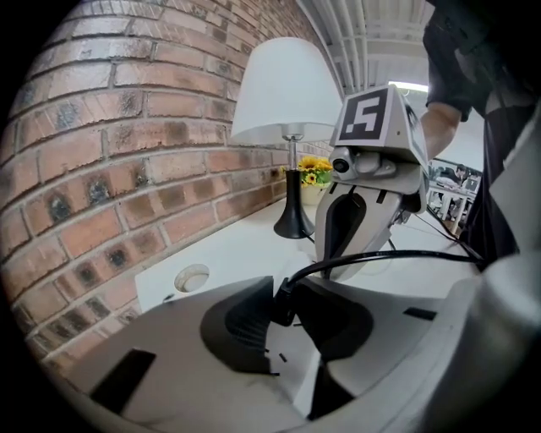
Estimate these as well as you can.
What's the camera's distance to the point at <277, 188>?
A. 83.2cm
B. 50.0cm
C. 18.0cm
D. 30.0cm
B
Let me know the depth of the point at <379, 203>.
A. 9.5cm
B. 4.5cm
A
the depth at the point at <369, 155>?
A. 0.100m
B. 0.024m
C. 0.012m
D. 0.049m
A
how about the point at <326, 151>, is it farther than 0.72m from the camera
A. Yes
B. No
A
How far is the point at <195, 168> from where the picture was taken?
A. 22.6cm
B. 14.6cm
A
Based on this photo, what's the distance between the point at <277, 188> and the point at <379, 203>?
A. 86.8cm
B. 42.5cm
B
